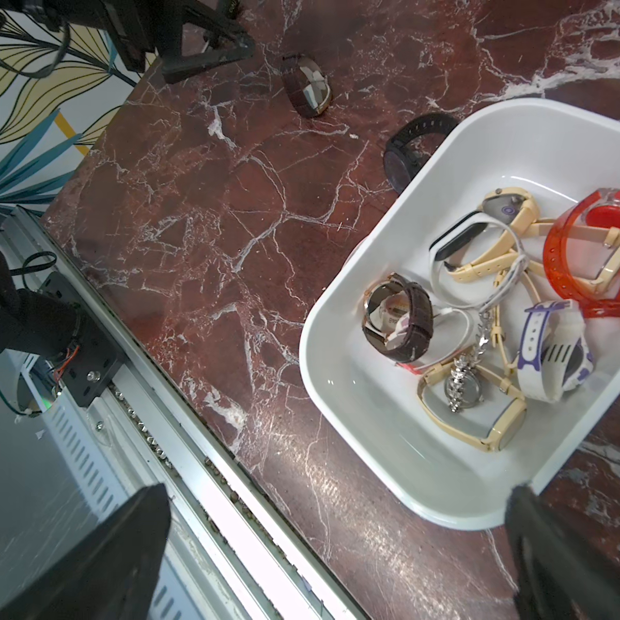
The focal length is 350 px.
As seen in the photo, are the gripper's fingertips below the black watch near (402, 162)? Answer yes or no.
Yes.
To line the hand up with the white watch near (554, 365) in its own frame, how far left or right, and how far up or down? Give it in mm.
The gripper should go 142 mm right and 43 mm down.
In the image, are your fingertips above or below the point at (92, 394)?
The fingertips appear below the point at (92, 394) in the image.
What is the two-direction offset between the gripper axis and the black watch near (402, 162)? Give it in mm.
Move 57 mm right and 58 mm up.
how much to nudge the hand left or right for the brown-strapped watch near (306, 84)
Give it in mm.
Just about 28 mm left.
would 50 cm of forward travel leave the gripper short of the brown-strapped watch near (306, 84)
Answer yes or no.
no
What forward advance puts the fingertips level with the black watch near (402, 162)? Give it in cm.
Around 24.1 cm to go.
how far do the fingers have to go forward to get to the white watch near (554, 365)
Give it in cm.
That'd be 12.2 cm.
